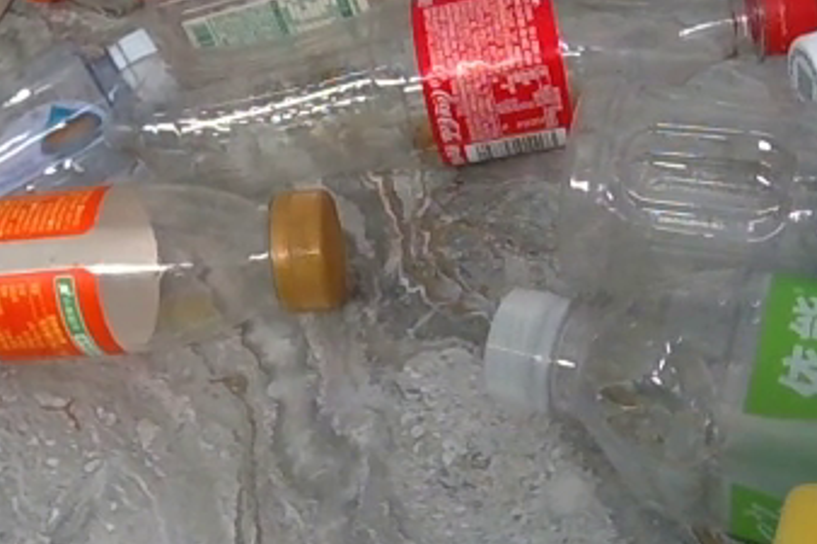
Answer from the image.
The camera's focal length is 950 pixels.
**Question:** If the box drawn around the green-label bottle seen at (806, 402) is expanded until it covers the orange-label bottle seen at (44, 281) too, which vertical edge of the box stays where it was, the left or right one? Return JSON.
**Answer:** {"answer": "right"}

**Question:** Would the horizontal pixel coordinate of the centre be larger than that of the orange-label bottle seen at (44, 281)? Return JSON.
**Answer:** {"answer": "yes"}

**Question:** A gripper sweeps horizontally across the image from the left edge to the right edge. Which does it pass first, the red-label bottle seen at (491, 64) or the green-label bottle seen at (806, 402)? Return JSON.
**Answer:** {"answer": "the red-label bottle"}

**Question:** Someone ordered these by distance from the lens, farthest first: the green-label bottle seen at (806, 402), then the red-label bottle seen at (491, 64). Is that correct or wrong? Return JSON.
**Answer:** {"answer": "wrong"}

